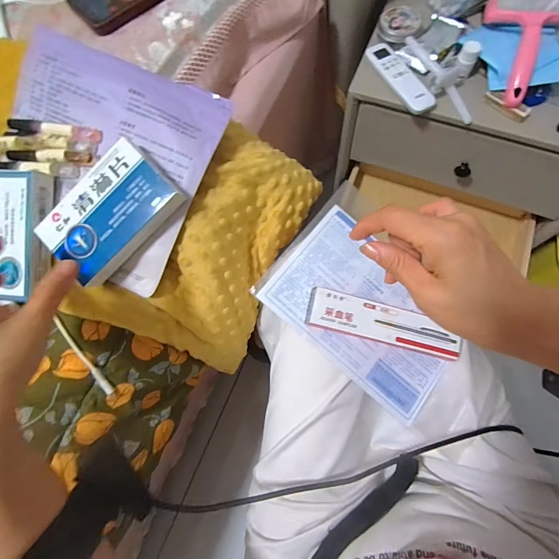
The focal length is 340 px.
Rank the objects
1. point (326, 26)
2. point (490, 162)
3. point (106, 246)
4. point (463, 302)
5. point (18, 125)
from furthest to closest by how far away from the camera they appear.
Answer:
point (490, 162)
point (326, 26)
point (18, 125)
point (106, 246)
point (463, 302)

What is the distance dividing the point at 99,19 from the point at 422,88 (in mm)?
441

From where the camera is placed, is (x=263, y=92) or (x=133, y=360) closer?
(x=133, y=360)

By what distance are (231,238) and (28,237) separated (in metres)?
0.209

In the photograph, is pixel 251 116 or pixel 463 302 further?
pixel 251 116

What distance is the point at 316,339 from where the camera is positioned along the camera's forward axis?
1.148 ft

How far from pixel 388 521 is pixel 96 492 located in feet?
0.838

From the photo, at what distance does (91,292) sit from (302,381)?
0.245 meters

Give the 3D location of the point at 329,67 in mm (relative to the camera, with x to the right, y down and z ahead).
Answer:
(101, -427, 654)

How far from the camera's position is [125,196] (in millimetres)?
338

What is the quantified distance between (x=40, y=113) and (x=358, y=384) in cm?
45.6

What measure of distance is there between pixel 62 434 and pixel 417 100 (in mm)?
616

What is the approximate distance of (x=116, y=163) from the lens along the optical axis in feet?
1.116

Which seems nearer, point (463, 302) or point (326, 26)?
point (463, 302)

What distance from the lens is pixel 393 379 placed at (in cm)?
35.9

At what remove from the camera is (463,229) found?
0.191 m

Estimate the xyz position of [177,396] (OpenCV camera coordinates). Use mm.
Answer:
(-140, 163, 481)

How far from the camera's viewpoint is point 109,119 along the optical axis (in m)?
0.367

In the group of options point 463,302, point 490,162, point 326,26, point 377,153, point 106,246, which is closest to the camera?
point 463,302

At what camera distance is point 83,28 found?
0.412 m

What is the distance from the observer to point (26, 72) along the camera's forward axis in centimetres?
36.3

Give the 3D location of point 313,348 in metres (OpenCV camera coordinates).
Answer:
(0.036, 0.071, 0.348)

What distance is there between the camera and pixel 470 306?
194 mm
